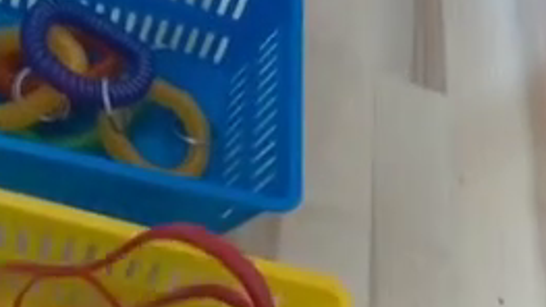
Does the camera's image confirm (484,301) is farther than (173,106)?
Yes

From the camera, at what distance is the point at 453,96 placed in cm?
38.2

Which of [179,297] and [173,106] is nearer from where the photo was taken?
[179,297]

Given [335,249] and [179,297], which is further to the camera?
[335,249]

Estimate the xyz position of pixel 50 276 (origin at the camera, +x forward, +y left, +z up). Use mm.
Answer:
(210, 72, -40)

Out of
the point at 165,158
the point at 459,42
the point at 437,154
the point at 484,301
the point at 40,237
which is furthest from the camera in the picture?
the point at 459,42

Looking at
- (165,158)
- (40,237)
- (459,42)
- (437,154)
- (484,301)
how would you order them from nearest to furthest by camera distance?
(40,237)
(165,158)
(484,301)
(437,154)
(459,42)

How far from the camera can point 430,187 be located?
339 millimetres

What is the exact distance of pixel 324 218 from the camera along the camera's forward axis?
0.303 metres

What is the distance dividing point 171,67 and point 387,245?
12.7cm

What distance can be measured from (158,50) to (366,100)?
11.1 centimetres

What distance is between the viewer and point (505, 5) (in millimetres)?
447

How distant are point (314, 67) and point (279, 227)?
0.321 ft

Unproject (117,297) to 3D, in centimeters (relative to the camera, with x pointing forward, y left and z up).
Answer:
(21.9, 5.2, -4.8)

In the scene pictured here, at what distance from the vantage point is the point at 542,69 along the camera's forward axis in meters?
0.426

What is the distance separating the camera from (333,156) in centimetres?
32.5

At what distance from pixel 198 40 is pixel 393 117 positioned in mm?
111

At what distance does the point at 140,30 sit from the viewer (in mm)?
299

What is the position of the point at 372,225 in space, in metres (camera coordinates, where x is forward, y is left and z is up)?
(0.312, -0.045, -0.033)

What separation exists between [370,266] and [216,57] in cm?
11.7

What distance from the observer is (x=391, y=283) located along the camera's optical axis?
11.74 inches

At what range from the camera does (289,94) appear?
0.834 feet

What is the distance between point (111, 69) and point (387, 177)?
0.142m
